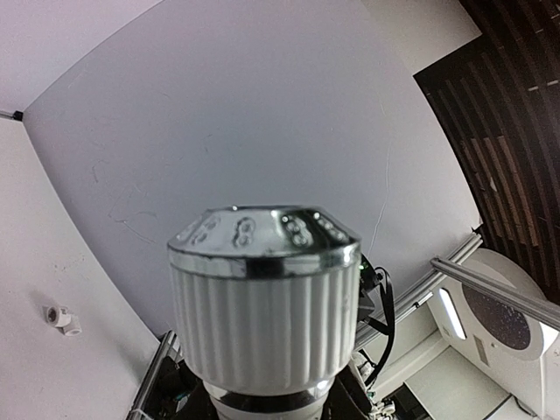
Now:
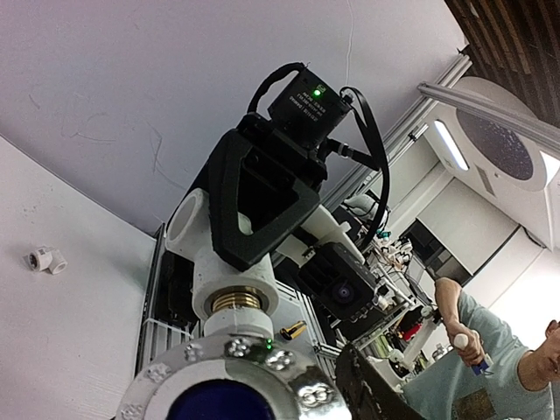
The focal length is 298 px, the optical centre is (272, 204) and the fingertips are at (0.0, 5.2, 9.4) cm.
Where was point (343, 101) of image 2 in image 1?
[376, 277]
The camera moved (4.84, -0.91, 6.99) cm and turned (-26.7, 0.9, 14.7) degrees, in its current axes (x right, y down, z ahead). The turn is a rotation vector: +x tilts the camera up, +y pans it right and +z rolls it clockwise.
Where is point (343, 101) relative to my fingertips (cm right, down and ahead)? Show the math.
Same point in image 1: (376, 277)
Lens distortion: too large to triangulate
Estimated depth ≈ 23.3 cm
Right of the camera ≈ 5.9 cm
Down from the camera ≈ -8.5 cm
Offset = (right, down, depth) - fingertips = (5.9, -8.5, 23.3) - (0.0, 5.2, 9.4) = (5.9, -13.7, 13.9) cm
If I closed now, would that point be between the fingertips? no
